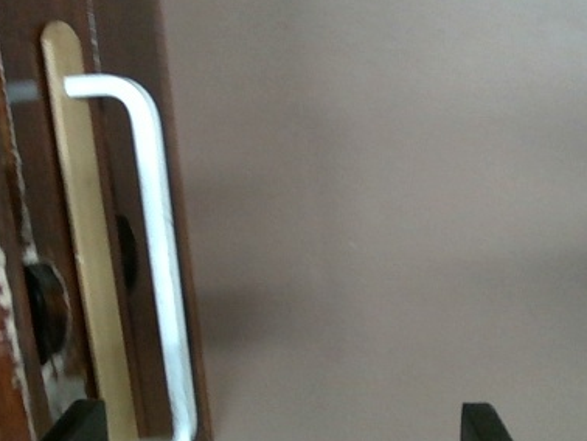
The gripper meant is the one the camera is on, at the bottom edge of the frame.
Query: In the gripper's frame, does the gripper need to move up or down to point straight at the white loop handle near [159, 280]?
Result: Move up.
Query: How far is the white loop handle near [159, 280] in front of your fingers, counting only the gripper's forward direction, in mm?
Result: That'd be 75 mm.
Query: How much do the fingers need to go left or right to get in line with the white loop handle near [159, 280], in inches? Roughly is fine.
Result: Approximately 2 in to the left.
